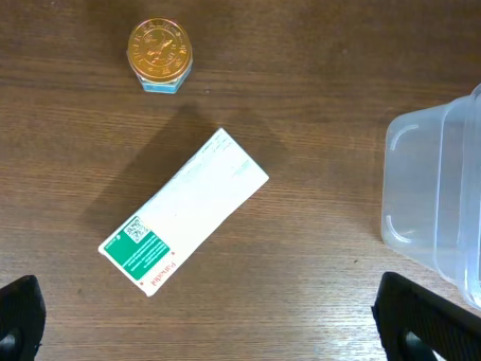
forward gap from the fingertips along the tool axis to the gold lid	15.5 centimetres.
hand lateral shift for the gold lid	3.3 centimetres left.
Cam-frame end effector up/down to face the gold lid	Up.
